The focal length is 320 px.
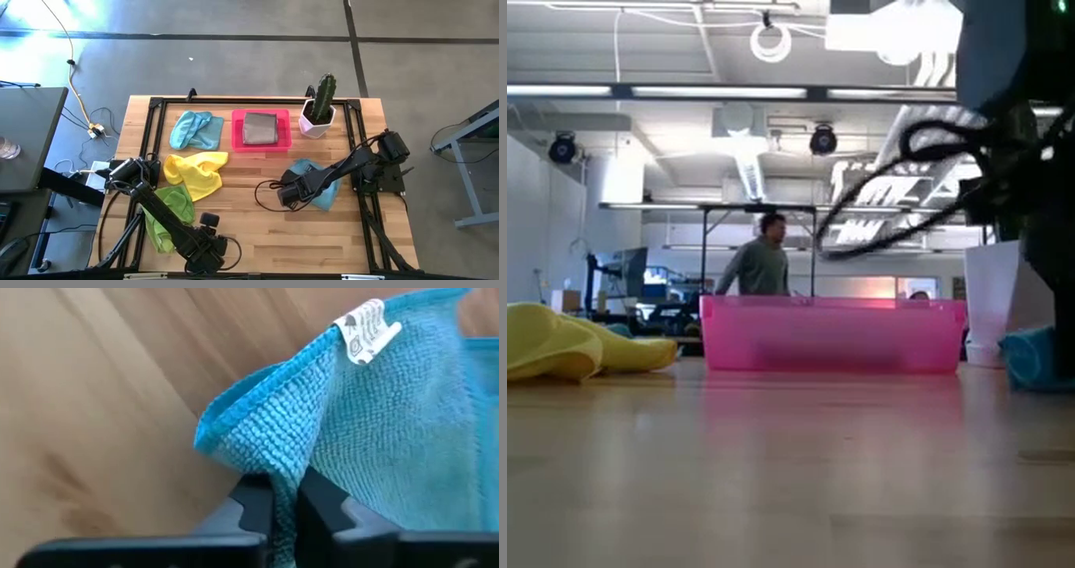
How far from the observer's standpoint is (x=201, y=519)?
12.1cm

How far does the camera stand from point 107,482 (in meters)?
0.113

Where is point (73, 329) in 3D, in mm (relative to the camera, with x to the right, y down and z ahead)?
(-59, -33, 105)

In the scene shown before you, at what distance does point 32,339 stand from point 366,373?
0.117m

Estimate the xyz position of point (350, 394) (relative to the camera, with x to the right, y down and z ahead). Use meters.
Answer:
(0.038, -0.013, 0.120)

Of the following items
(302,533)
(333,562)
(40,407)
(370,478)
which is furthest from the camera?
(370,478)

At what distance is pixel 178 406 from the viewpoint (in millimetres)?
115

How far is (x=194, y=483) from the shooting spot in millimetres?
119

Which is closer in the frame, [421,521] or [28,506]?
[28,506]

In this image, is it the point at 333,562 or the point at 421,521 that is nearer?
the point at 333,562

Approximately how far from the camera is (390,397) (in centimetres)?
12.3

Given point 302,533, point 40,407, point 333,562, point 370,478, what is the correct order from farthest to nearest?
point 370,478 → point 40,407 → point 302,533 → point 333,562

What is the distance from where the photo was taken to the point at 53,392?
0.106m

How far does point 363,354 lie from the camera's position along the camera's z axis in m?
0.113

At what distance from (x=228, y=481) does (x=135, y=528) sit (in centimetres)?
3.8

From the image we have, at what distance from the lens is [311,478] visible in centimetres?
8.7

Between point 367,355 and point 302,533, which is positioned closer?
point 302,533

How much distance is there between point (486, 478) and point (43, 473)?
0.584ft

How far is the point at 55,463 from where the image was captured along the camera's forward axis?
108 millimetres

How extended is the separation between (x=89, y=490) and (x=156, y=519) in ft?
0.083

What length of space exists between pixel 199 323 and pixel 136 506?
70 mm

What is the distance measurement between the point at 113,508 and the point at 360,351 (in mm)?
104

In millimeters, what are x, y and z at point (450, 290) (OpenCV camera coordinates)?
(83, -57, 129)
